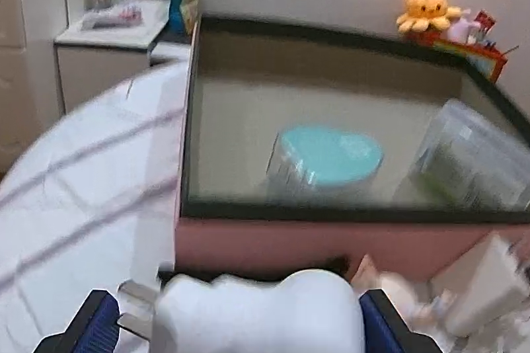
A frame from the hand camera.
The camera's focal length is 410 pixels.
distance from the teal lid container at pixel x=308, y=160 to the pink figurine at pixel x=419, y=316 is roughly 10.4cm
